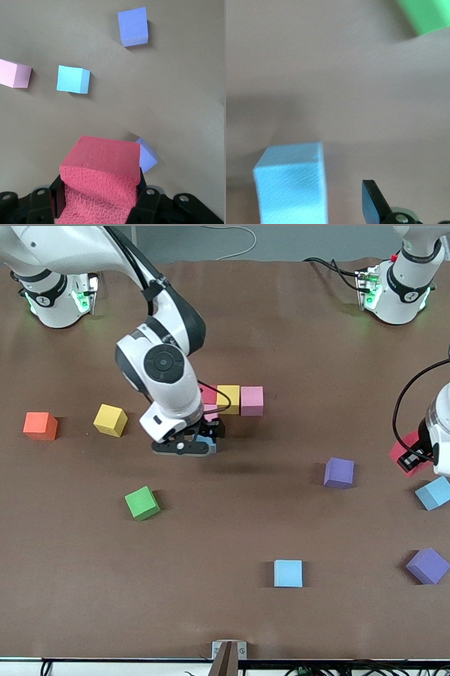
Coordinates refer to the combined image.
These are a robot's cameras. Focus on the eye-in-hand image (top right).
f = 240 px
* **finger alignment to the blue block at column 292, row 193:** left: 0cm and down: 3cm
* **end effector to the blue block at column 292, row 193 axial:** 4cm
